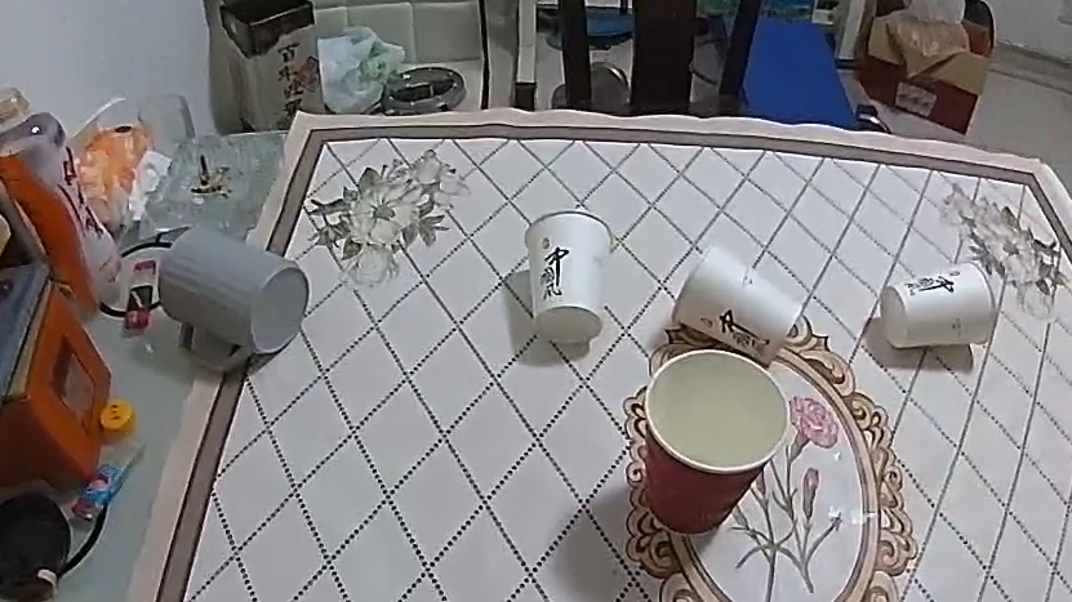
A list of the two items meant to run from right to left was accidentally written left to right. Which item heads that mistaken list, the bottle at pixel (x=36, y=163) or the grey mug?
the bottle
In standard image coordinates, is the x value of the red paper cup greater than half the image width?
yes
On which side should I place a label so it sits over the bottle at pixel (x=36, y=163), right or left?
left
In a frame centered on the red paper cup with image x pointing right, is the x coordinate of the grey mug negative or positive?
negative
